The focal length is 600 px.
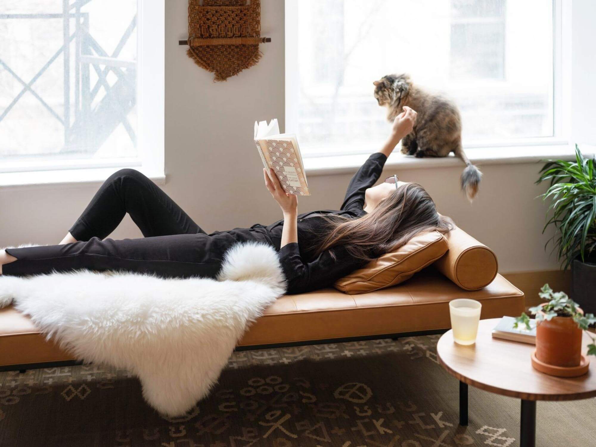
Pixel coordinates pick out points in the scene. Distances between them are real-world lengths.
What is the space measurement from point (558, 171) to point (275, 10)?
5.28 feet

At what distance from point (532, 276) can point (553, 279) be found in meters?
0.12

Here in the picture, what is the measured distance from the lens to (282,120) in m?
2.75

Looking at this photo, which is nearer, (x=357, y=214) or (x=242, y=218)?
(x=357, y=214)

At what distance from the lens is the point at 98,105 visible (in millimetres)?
2975

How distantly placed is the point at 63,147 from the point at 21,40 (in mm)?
535

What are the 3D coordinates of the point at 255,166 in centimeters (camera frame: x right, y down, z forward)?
(-20, -27, 279)

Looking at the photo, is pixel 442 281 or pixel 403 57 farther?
pixel 403 57

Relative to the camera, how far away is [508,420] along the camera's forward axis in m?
2.00

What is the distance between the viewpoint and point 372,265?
214cm

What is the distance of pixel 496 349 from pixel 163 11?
197 cm

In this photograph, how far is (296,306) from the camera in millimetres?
1991

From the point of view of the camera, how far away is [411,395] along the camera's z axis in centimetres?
217

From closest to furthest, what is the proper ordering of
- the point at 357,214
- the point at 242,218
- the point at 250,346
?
the point at 250,346 < the point at 357,214 < the point at 242,218

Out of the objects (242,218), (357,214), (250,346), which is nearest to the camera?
(250,346)

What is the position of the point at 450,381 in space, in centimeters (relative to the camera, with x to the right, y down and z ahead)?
(58, 60, 226)

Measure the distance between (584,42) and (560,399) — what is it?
7.92 feet

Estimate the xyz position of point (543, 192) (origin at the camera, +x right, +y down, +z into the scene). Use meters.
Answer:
(1.26, -0.16, 3.07)

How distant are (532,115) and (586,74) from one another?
348 millimetres

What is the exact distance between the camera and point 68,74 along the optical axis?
115 inches

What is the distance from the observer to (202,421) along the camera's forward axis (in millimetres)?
1997

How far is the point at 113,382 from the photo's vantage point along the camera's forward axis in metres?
2.27

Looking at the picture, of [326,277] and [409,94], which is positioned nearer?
[326,277]
